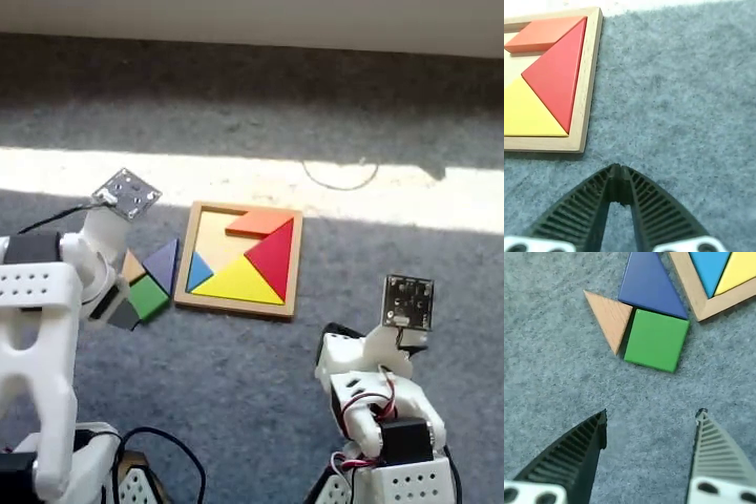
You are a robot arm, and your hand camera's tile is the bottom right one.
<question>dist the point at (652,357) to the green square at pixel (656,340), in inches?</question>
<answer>They're about 0.5 in apart.</answer>
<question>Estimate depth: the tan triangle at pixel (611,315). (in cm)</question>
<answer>Looks like 15.6 cm.</answer>
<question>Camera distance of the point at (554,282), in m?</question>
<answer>Somewhere near 0.163 m.</answer>
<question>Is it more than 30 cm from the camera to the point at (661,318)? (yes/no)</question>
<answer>no</answer>
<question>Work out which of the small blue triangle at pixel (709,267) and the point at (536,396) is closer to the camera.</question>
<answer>Going with the small blue triangle at pixel (709,267).</answer>
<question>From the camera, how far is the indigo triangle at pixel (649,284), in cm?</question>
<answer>Somewhere near 15.0 cm.</answer>
